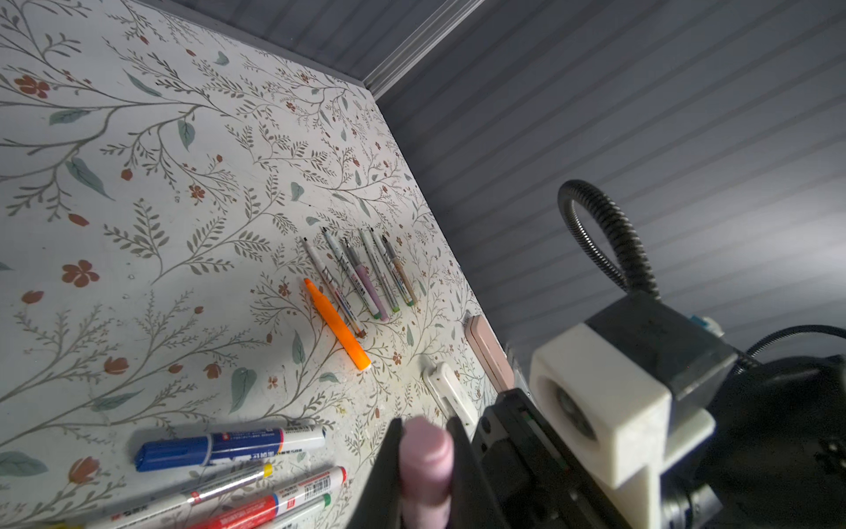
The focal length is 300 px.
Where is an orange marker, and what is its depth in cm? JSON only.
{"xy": [327, 311], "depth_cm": 33.3}
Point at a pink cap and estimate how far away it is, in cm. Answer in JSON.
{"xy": [427, 452], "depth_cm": 6.7}
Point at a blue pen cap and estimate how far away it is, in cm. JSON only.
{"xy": [177, 452], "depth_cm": 18.7}
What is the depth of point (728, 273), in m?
0.608
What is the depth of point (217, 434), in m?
0.209
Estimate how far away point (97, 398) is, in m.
0.178
